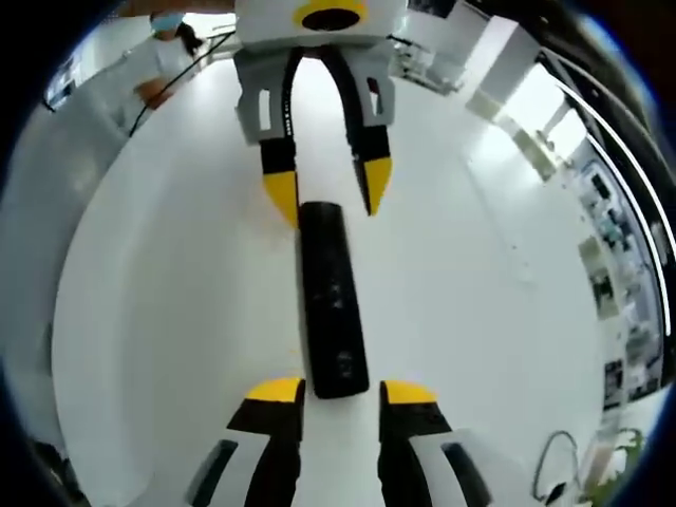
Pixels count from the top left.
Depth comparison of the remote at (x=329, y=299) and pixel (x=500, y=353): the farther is pixel (x=500, y=353).
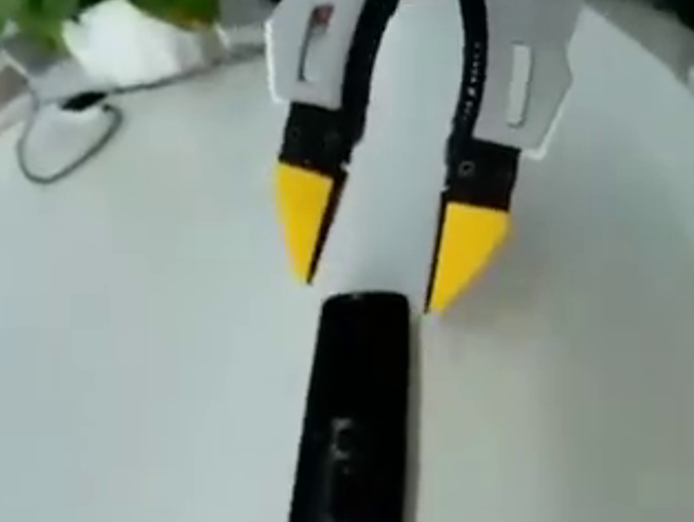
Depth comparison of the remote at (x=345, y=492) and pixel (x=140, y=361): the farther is pixel (x=140, y=361).
